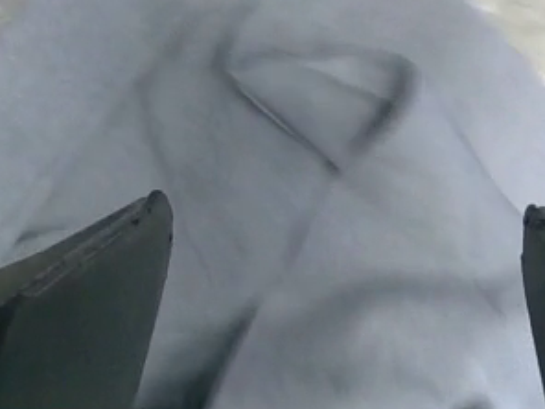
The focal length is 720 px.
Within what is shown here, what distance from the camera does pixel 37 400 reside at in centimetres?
10.1

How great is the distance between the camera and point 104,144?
0.251 m

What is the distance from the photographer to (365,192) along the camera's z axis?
0.287 m

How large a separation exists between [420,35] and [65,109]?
130mm

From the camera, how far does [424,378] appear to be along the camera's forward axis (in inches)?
12.00

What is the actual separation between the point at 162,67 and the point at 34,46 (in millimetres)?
40

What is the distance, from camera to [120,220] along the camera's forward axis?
134 millimetres

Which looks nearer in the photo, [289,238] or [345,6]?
[345,6]

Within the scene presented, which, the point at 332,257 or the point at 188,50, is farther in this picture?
the point at 332,257

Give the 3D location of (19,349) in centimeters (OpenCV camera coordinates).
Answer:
(-3.1, 1.7, 9.5)

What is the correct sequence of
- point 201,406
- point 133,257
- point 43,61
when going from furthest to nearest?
point 201,406 > point 43,61 > point 133,257

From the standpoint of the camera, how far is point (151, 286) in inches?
5.80

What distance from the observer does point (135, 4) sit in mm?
237

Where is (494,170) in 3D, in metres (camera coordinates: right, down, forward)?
(0.095, -0.014, 0.301)

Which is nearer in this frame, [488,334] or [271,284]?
[271,284]

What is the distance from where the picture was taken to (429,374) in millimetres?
305

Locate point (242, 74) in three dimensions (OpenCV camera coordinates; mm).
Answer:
(-10, -46, 255)

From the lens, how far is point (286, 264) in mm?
287

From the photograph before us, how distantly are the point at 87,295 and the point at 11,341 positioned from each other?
0.87 inches

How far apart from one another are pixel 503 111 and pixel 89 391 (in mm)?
224

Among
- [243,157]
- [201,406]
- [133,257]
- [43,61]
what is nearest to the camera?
[133,257]

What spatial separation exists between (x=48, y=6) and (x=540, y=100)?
0.195 metres
